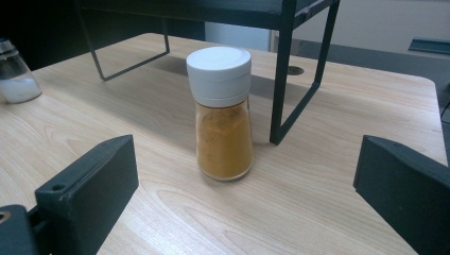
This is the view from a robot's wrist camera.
For my lab report, what is the width of the white cap? A rough figure will do.
roughly 6 centimetres
Which is further off, the white-capped shaker jar at pixel 19,86 or the white cap?
the white-capped shaker jar
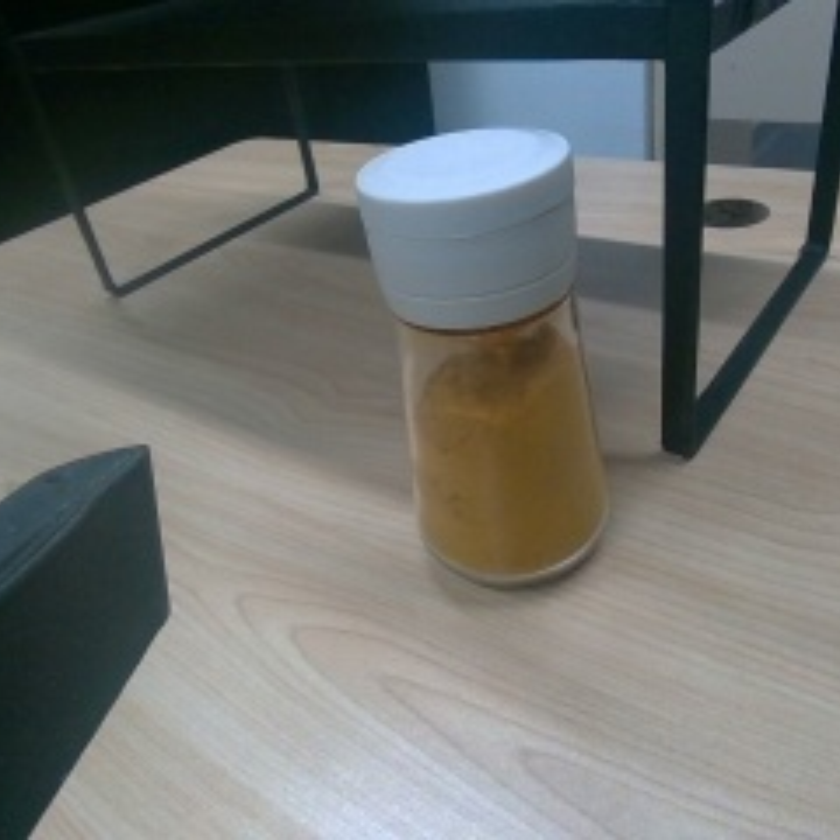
For my lab report, what is the width of the spice jar? A rough figure will do.
roughly 6 centimetres
